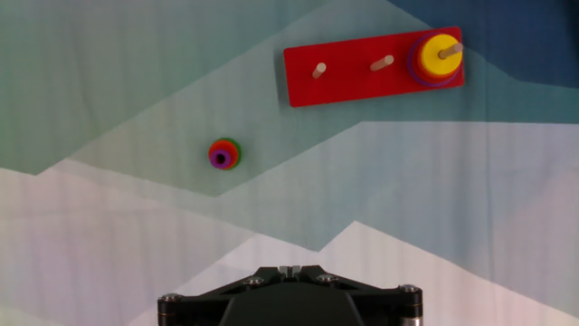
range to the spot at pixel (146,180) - 44.0 cm
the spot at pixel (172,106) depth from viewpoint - 43.0 cm
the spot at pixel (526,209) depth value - 45.2 cm
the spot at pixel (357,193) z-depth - 44.6 cm
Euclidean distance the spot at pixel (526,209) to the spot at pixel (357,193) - 18.8 cm
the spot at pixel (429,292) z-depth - 46.2 cm
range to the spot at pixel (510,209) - 45.2 cm
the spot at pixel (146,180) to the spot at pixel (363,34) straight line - 27.6 cm
